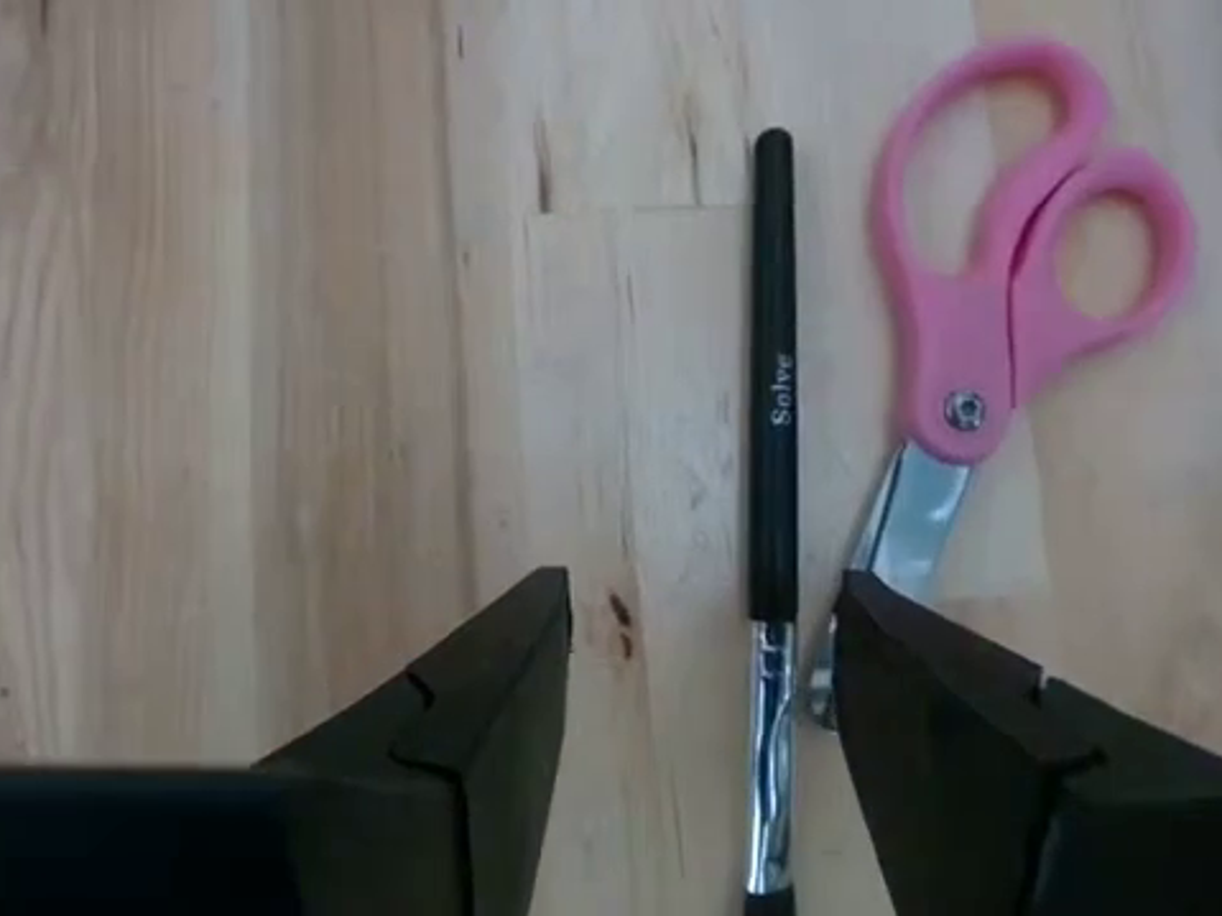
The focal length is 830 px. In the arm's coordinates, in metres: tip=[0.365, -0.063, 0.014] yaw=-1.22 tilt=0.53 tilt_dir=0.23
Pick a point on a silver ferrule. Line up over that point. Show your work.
Silver ferrule: pixel (774, 636)
Going straight down, the gripper lands at: (672, 602)
Offset right in the picture: about 0.016 m
Offset up in the picture: about -0.005 m
Picture right, in the arm's axes = (cos(yaw), sin(yaw)) = (cos(-1.22), sin(-1.22)) = (0.344, -0.939)
Picture up, in the arm's axes = (-sin(yaw), cos(yaw)) = (0.939, 0.344)
Move = offset right * picture right + offset up * picture up = 0.016 * (0.344, -0.939) + (-0.005) * (0.939, 0.344) = (0.001, -0.017) m
New position = tip + move = (0.365, -0.063) + (0.001, -0.017) = (0.366, -0.080) m
Distance to move = sqrt(0.001^2 + (-0.017)^2) = 0.017 m
Lined up to begin with (within 0.02 m)? 0.017 < 0.02, so yes
